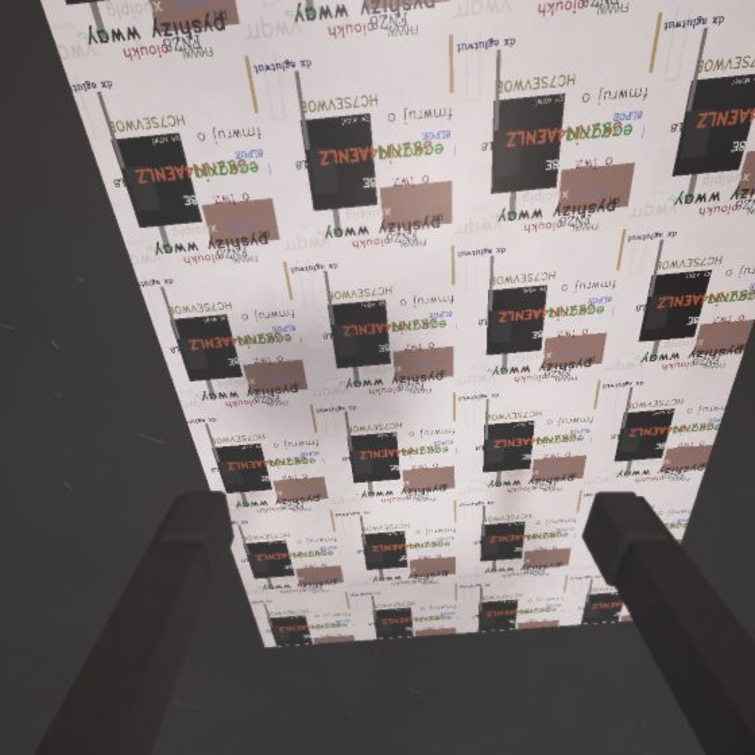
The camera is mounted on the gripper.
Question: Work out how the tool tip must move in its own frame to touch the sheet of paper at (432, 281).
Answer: Right by 0.011m / up by 0.040m / forward by 0.065m.

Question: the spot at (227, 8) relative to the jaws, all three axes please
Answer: Left by 0.046m / up by 0.111m / forward by 0.065m.

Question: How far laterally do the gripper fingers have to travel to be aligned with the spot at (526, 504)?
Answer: Right by 0.058m.

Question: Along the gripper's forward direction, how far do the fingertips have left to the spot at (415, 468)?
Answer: 0.064m.

